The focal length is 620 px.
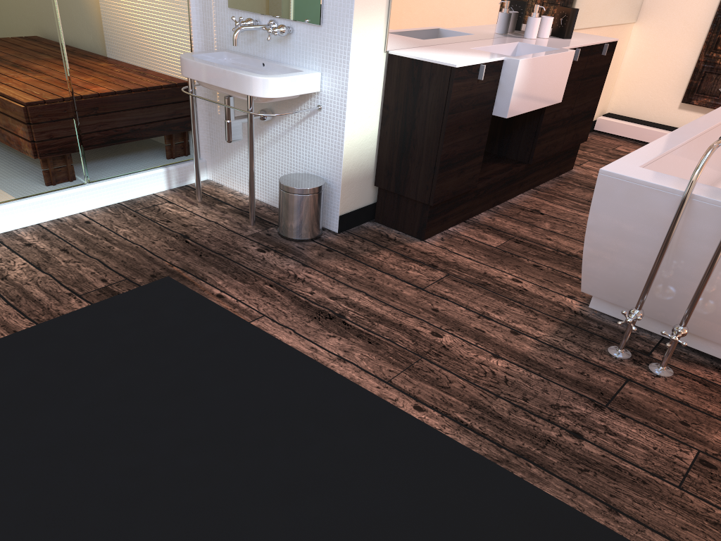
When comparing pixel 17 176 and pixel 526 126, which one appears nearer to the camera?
pixel 17 176

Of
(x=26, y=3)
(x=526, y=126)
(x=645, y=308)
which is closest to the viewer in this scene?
(x=645, y=308)

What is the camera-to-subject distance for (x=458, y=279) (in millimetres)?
2810

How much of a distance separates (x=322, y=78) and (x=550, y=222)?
1.51m

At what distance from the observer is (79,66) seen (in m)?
2.86

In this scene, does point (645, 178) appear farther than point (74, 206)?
No

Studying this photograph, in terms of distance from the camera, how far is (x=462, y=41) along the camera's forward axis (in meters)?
3.26

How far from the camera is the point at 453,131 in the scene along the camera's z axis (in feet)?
9.37

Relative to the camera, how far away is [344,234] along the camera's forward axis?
3.13 meters

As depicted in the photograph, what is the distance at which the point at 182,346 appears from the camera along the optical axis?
2.92ft

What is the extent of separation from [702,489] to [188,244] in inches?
88.6

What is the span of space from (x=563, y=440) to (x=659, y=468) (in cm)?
28

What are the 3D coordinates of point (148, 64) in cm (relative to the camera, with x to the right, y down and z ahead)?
(-106, -115, 312)

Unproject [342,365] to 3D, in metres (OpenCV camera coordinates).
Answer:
(-0.06, 0.25, 2.19)

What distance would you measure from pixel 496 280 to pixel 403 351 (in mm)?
756

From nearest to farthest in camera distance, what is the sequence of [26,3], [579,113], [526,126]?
[26,3], [526,126], [579,113]

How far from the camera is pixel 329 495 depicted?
68cm

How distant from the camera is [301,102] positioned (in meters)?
2.96

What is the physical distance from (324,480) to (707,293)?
6.44 feet

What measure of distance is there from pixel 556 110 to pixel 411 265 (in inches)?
59.5

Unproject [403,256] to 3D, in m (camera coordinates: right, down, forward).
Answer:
(0.20, -0.19, 2.97)

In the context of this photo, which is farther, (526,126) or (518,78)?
(526,126)

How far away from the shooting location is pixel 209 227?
309 centimetres
